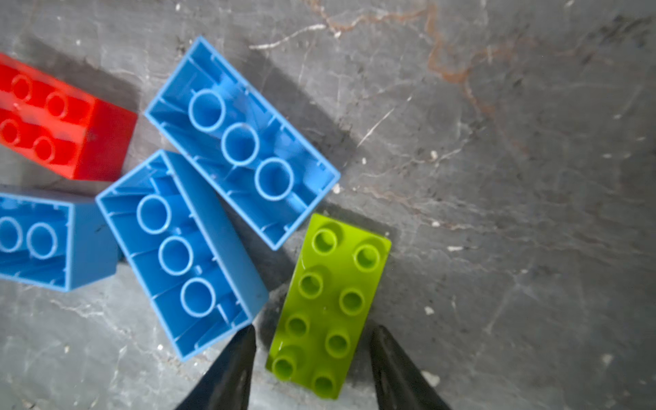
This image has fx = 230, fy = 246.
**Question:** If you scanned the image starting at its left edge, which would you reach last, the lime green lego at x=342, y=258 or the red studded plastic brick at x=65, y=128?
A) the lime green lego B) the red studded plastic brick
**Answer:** A)

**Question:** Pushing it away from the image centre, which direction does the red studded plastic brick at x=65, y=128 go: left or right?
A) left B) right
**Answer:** A)

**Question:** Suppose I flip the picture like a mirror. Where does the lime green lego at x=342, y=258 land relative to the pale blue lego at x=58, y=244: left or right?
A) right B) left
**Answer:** B)

